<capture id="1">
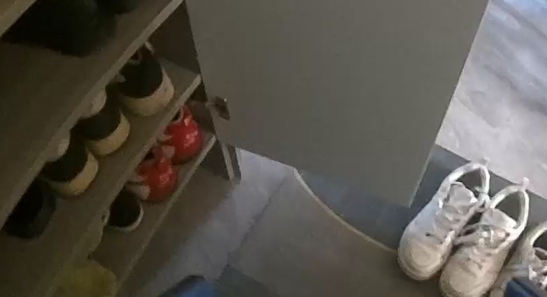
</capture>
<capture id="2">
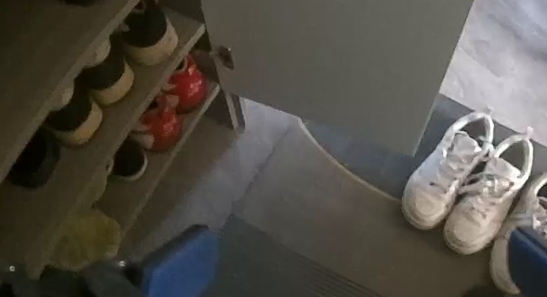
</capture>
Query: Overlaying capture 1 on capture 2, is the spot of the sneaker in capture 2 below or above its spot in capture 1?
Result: Above.
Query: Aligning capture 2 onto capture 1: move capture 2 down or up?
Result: Down.
